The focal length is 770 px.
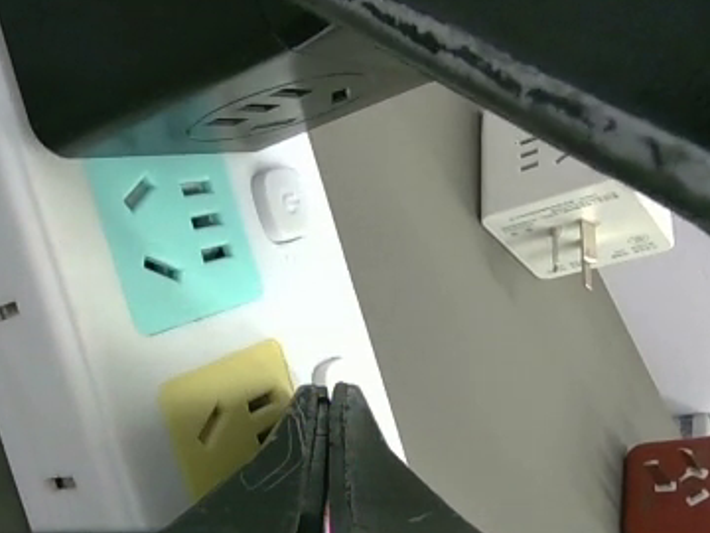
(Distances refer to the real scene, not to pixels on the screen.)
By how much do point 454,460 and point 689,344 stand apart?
32.1cm

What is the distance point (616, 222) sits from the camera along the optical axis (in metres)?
0.305

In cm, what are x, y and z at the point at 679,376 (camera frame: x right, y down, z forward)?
(22.2, 7.6, 53.4)

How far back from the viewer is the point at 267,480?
3.70 inches

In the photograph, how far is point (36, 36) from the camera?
0.111 m

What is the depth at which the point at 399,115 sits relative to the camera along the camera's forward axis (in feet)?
0.909

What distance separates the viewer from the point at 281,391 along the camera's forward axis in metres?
0.146

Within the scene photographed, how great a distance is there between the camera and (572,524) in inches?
12.54

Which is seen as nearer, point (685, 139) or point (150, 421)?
point (685, 139)

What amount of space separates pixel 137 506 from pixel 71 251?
4.0 cm

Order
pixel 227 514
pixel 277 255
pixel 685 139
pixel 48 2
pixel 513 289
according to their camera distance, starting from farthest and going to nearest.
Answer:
pixel 513 289 → pixel 277 255 → pixel 48 2 → pixel 227 514 → pixel 685 139

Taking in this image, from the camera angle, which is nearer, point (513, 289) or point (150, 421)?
point (150, 421)

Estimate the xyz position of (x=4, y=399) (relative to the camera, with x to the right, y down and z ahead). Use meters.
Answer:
(-0.057, 0.022, 0.121)

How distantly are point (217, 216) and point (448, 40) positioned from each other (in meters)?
0.090

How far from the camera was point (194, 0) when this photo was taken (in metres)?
0.097

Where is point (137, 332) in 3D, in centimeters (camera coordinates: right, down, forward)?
(-3.5, 1.1, 12.3)

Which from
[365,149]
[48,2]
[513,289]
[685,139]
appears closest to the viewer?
[685,139]

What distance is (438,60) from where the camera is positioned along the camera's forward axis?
0.200ft

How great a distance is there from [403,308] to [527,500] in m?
0.099

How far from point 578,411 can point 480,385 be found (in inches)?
3.80

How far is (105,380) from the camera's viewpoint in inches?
4.55

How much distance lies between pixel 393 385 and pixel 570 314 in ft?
0.553

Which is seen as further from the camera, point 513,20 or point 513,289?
point 513,289
